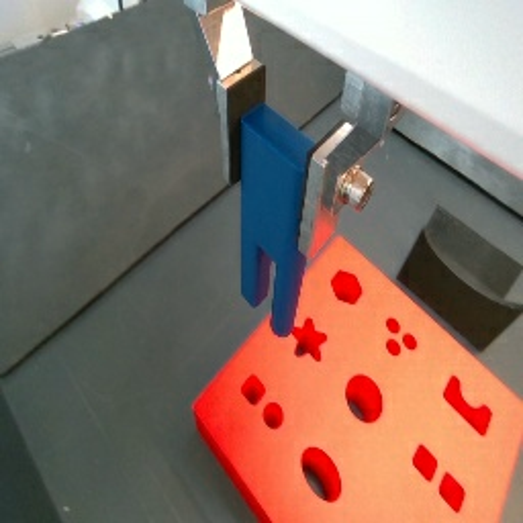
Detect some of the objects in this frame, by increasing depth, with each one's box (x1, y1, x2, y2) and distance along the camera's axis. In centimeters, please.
red board with holes: [194, 239, 523, 523], 32.0 cm
black curved block: [398, 208, 523, 349], 44.2 cm

